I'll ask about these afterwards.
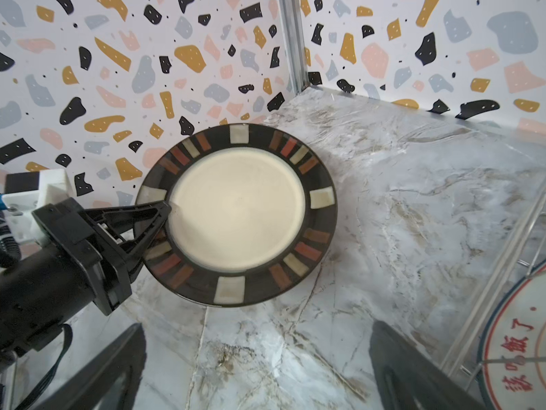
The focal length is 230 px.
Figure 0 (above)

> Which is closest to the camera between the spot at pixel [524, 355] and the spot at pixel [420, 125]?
the spot at pixel [524, 355]
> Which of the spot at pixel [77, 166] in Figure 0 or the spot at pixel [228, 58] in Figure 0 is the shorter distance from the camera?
the spot at pixel [77, 166] in Figure 0
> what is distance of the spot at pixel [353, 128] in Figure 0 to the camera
43.7 cm
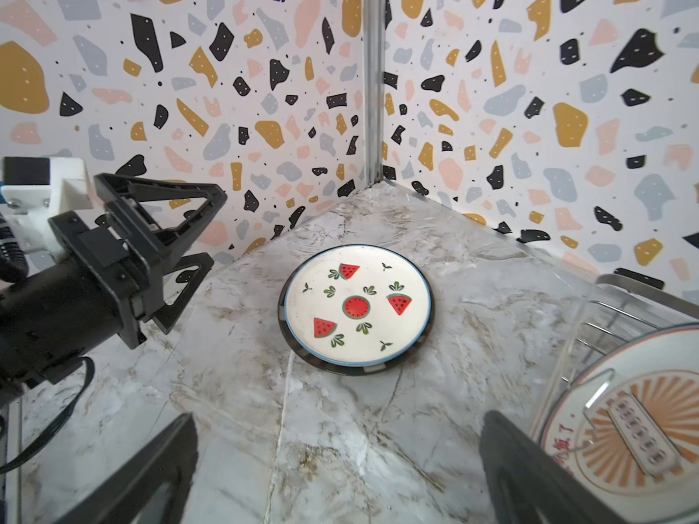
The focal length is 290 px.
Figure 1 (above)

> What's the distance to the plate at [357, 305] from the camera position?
42.6 cm
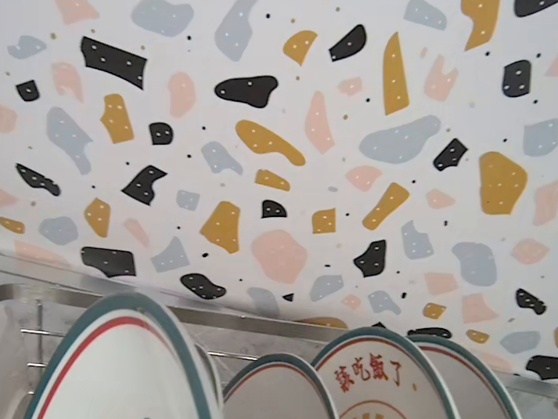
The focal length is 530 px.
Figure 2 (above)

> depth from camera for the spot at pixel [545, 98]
45.1 cm
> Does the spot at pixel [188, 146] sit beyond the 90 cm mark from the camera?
nope
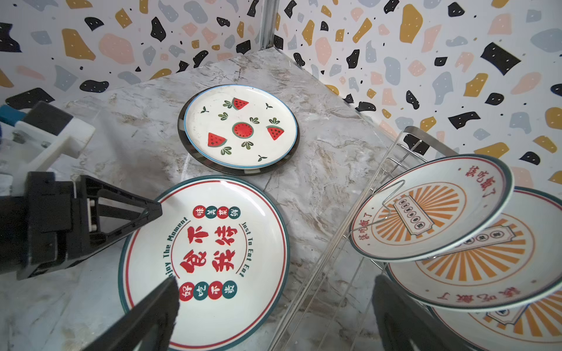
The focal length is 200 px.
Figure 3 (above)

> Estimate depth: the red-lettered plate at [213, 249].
26.3 cm
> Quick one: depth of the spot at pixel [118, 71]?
44.0 cm
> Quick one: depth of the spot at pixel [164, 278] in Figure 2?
55.1 cm
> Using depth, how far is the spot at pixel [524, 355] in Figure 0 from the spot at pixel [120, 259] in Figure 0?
31.7 cm
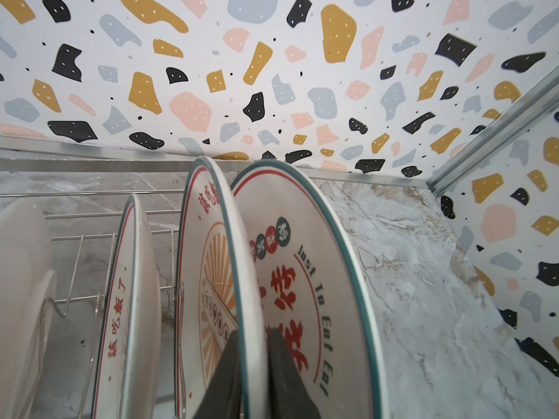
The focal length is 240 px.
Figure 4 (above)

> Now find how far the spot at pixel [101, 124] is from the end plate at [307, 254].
36.3 cm
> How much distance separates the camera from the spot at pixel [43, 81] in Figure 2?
44.5 cm
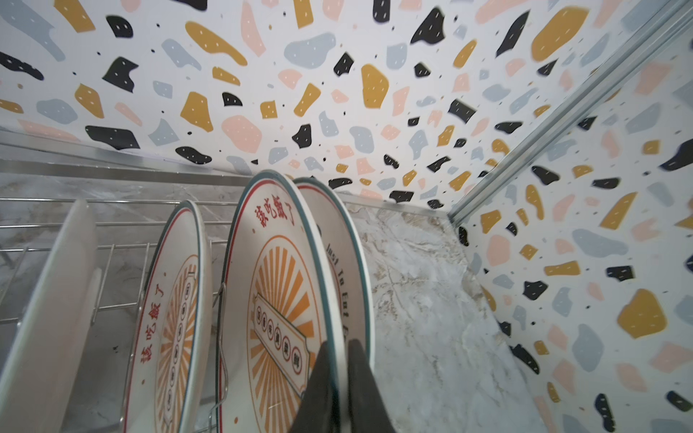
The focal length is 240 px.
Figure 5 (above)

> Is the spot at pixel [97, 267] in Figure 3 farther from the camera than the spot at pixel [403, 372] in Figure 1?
nope
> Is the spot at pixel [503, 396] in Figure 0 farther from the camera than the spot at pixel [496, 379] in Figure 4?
nope
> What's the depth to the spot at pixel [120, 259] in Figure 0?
18.8 cm
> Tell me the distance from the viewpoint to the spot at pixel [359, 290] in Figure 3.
27.7 cm
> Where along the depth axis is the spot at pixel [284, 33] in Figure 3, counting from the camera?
60.6 cm
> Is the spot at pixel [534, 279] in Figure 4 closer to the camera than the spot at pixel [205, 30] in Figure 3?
yep
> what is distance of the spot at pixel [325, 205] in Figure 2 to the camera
50.4 cm
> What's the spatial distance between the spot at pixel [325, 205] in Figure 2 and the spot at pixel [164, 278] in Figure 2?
18.6 cm
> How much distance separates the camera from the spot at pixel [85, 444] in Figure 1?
32.8 cm
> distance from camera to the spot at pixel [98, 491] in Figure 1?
6.2 cm
